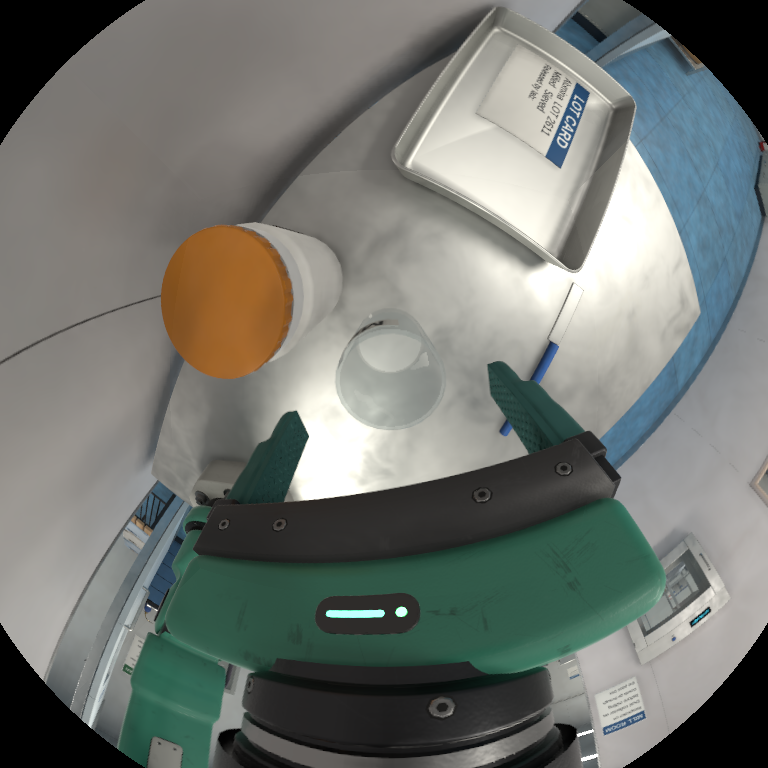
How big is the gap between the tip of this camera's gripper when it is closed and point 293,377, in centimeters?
16.2

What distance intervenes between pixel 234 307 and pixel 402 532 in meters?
0.116

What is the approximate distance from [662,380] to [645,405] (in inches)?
8.88

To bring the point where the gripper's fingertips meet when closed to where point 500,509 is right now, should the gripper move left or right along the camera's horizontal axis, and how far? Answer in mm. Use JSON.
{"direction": "right", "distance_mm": 19}

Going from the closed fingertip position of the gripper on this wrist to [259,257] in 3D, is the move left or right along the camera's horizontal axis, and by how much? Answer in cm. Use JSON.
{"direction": "left", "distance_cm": 5.9}

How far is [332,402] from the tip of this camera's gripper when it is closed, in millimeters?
150

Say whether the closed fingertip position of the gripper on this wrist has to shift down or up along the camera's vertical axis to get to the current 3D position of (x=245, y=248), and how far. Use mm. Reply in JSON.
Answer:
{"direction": "up", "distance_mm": 70}

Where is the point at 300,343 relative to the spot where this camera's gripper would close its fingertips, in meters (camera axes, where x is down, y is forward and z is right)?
(-0.051, 0.109, -0.088)

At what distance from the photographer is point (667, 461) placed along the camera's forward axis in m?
1.079

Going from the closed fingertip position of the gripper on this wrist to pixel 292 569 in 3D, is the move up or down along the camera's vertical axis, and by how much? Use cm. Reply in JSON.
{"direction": "down", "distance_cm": 2.9}

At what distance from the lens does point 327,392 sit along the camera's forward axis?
0.933ft

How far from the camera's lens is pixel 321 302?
0.162 metres

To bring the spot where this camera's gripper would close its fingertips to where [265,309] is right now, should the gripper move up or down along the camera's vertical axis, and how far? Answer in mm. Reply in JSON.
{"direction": "up", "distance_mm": 44}

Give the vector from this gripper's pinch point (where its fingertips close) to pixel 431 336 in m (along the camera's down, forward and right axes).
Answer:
(-0.056, 0.105, 0.041)

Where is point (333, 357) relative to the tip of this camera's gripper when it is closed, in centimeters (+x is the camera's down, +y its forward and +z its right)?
(-3.7, 11.5, -5.5)

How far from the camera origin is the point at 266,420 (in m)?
0.302

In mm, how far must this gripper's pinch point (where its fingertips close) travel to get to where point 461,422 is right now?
171

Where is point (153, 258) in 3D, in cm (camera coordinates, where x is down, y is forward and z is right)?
(-9.2, 13.3, -16.8)

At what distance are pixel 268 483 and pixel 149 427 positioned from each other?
1.246ft

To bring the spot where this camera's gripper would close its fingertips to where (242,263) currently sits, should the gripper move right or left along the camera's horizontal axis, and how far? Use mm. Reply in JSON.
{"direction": "left", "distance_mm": 68}
